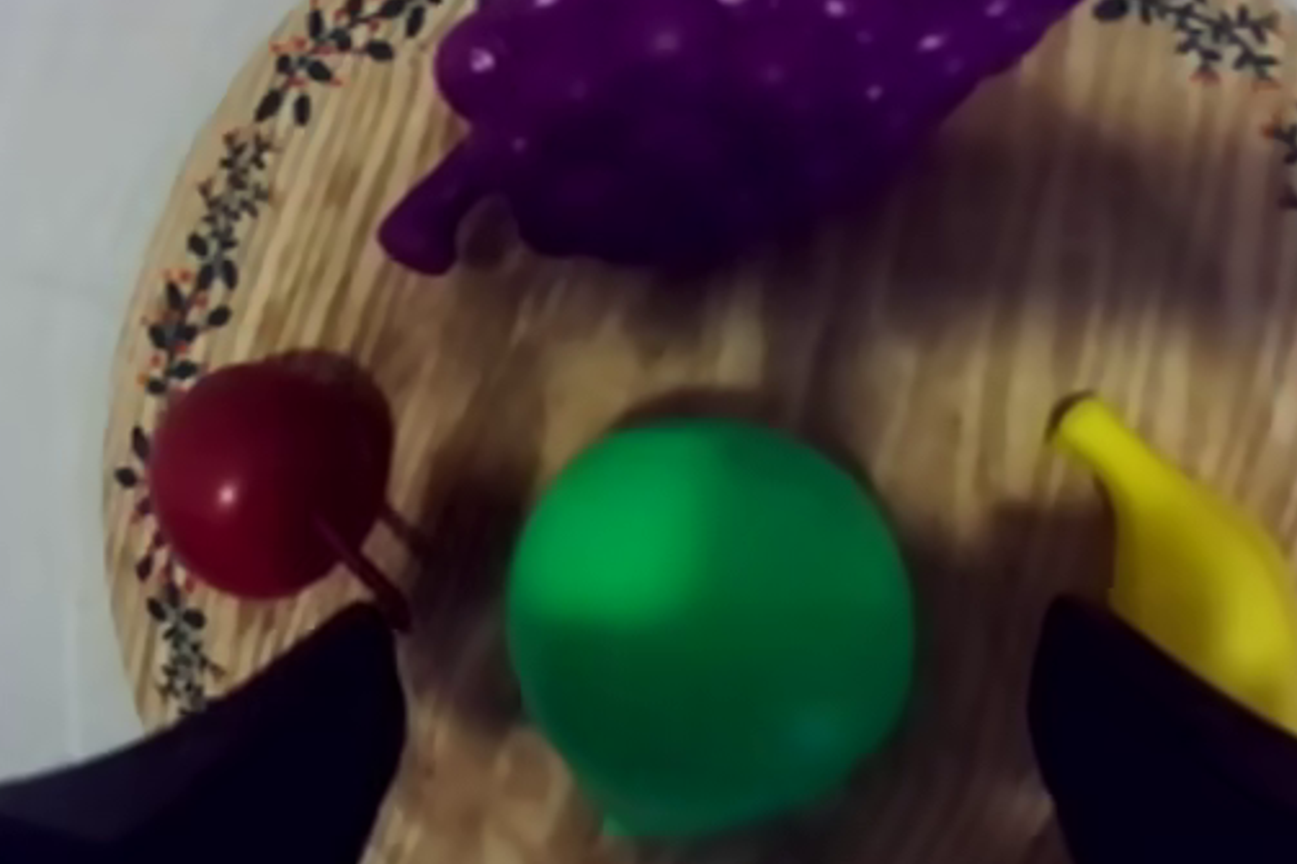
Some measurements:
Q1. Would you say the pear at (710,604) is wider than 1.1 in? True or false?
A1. True

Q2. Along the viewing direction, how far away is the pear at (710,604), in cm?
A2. About 13 cm

